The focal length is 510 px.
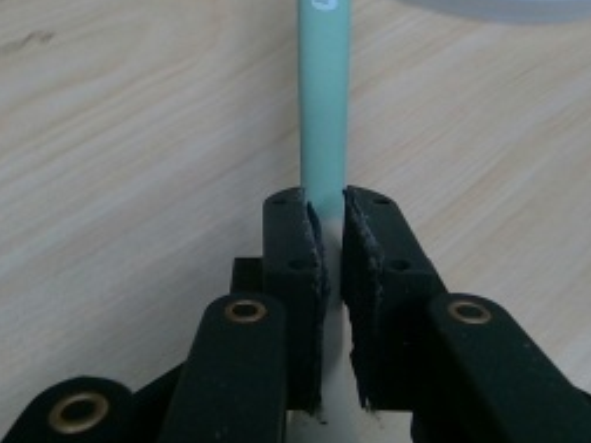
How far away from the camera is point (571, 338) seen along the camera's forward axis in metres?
0.138

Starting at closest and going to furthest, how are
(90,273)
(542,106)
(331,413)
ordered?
(331,413)
(90,273)
(542,106)

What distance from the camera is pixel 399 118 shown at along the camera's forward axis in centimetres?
16.2

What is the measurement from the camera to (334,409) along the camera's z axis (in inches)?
3.88

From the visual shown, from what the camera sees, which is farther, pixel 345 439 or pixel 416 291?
pixel 345 439

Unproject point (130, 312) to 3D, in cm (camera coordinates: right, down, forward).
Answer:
(-4.0, 2.2, 12.3)

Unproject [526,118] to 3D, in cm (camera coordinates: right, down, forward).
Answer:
(7.7, -3.5, 17.0)

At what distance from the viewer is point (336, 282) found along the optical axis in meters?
0.101

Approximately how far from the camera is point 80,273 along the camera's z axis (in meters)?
0.125

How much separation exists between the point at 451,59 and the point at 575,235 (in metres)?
0.071

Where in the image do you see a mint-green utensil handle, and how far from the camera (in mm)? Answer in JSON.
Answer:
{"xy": [324, 59], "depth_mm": 94}

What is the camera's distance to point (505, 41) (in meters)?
0.186

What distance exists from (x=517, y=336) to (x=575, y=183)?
113mm

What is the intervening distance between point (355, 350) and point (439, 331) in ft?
0.074

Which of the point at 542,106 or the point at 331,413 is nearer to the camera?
the point at 331,413

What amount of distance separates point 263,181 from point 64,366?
0.069 metres

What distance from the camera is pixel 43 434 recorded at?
5.4 cm

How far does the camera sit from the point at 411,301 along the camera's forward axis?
8.0 cm
